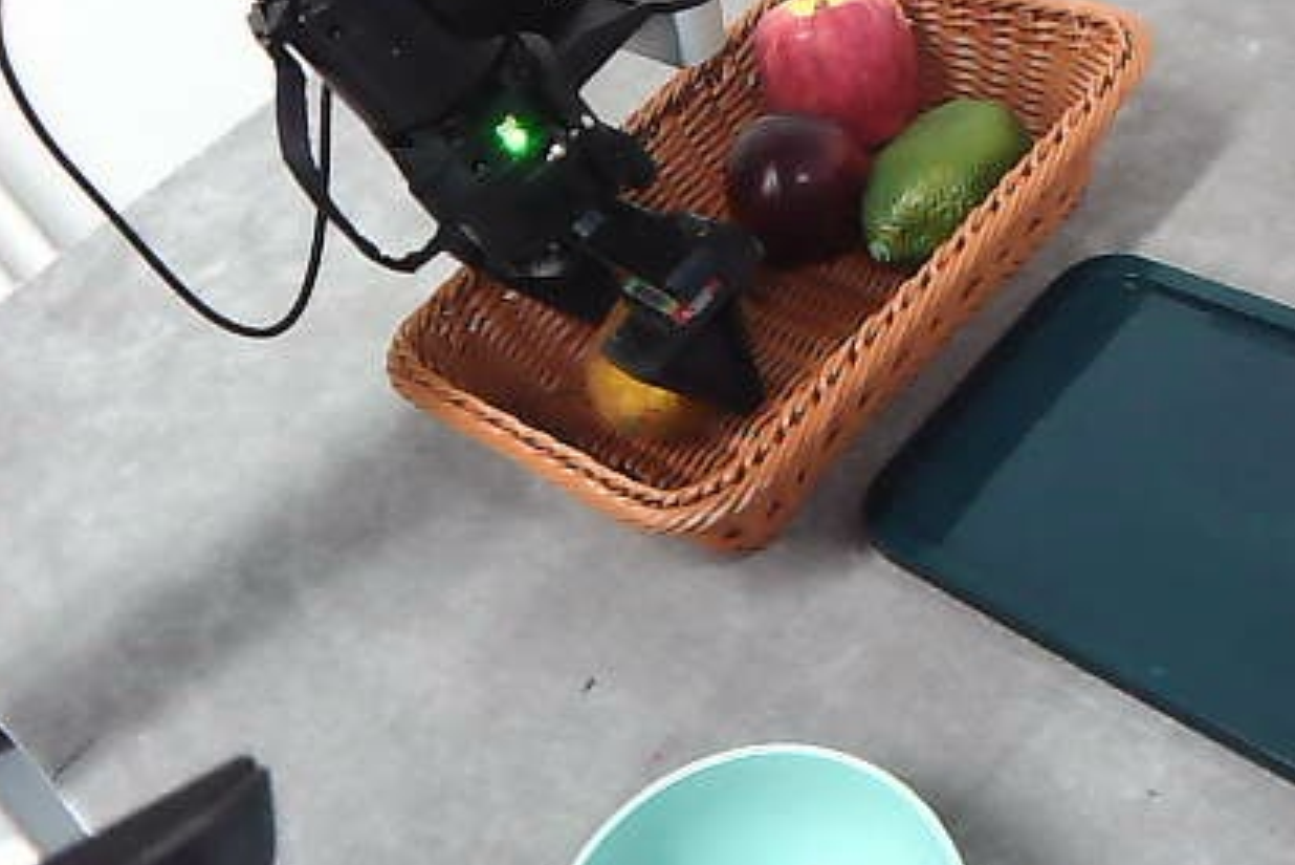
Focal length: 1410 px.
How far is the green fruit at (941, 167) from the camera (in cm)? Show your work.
True size: about 7.7 cm
Edges: (865, 244), (1005, 104)
Apparent size = sqrt((1005 - 865)^2 + (244 - 104)^2) = 198 px
Distance = focal length * true size / apparent size = 1410 * 7.7 / 198 = 54.8 cm
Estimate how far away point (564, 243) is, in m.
0.475
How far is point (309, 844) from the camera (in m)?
0.492
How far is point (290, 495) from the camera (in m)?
0.614
